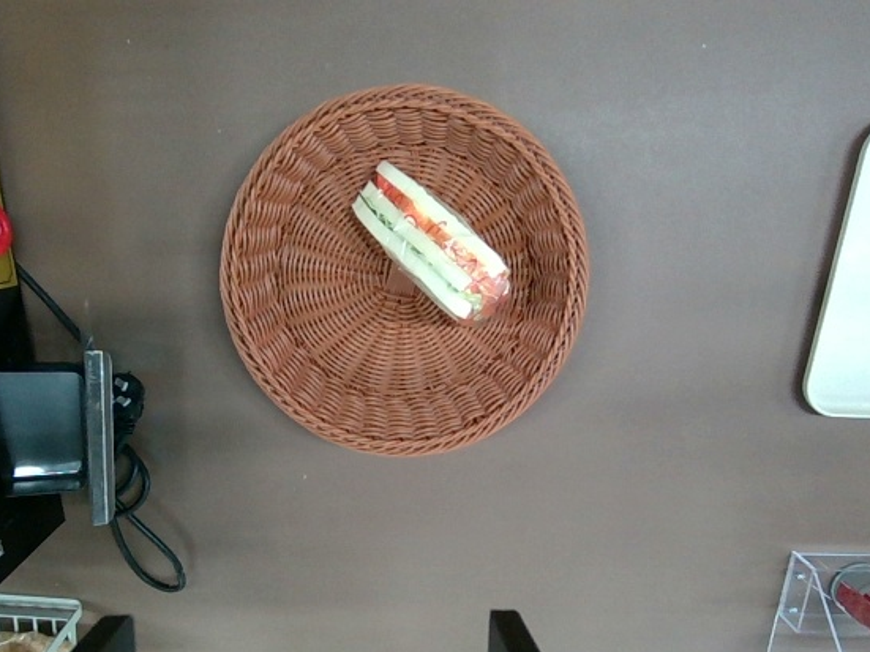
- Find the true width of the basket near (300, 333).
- About 29.0 cm, judging by the image.
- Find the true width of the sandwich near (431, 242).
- About 5.3 cm, judging by the image.
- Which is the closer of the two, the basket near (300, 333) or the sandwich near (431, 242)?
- Should be the sandwich.
